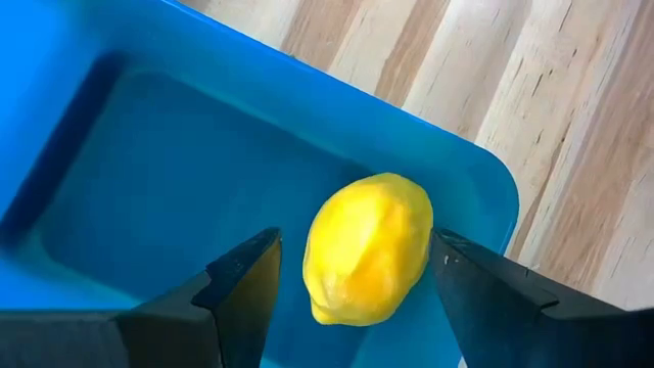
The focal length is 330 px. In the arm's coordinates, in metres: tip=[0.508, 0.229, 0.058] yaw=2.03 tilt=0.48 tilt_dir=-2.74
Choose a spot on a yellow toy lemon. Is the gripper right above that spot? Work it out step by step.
Yellow toy lemon: at (369, 248)
Spot straight below the gripper: (357, 243)
Error right in the picture ≈ 0.004 m
Error up in the picture ≈ -0.002 m
Picture right, in the arm's axes = (cos(yaw), sin(yaw)) = (cos(2.03), sin(2.03)) = (-0.443, 0.896)
Picture up, in the arm's axes = (-sin(yaw), cos(yaw)) = (-0.896, -0.443)
Move = error right × picture right + error up × picture up = 0.004 × (-0.443, 0.896) + (-0.002) × (-0.896, -0.443) = (0.000, 0.004) m
Target = tip + move = (0.508, 0.229) + (0.000, 0.004) = (0.508, 0.233) m
Distance to move = √(0.000² + 0.004²) = 0.004 m
Lined up (within 0.02 m)? 0.004 < 0.02, so yes
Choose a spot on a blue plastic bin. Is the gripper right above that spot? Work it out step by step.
Blue plastic bin: at (122, 175)
Spot straight below the gripper: (357, 243)
Error right in the picture ≈ -0.109 m
Error up in the picture ≈ 0.032 m
Picture right, in the arm's axes = (cos(yaw), sin(yaw)) = (cos(2.03), sin(2.03)) = (-0.443, 0.896)
Picture up, in the arm's axes = (-sin(yaw), cos(yaw)) = (-0.896, -0.443)
Move = error right × picture right + error up × picture up = -0.109 × (-0.443, 0.896) + 0.032 × (-0.896, -0.443) = (0.020, -0.112) m
Target = tip + move = (0.508, 0.229) + (0.020, -0.112) = (0.528, 0.117) m
Distance to move = √(0.020² + (-0.112)²) = 0.114 m
Lined up (within 0.02 m)? 0.114 ≥ 0.02, so no
